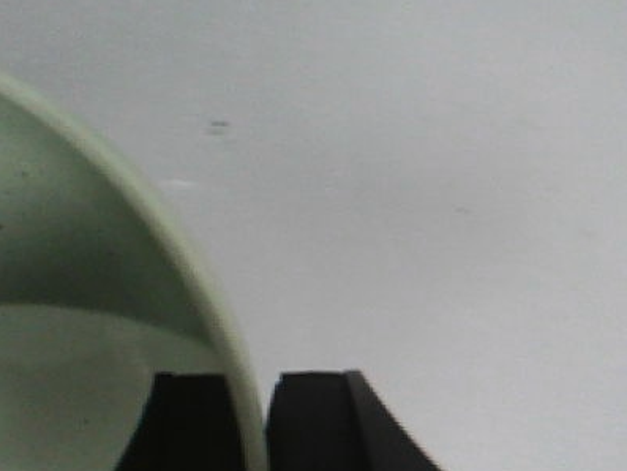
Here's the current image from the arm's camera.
How far into the scene is point <270, 291>, counting from the camera? Round it. Answer: Around 0.23 m
Do you think point <73, 10> or point <155, 256> is closer to the camera? Answer: Point <155, 256>
Estimate how far from the lens point <600, 304> is. Round it. Answer: Around 0.23 m
For this image, determine the depth of point <365, 294>. Round it. Answer: Around 0.23 m
Depth of point <430, 19> from the viewer? Round it. Answer: Around 0.23 m
How far does the camera sit from point <501, 305>? Round it. Answer: Around 0.23 m
Between point <600, 304> and point <501, 305>, what's the distance? Round it. Answer: Around 0.03 m
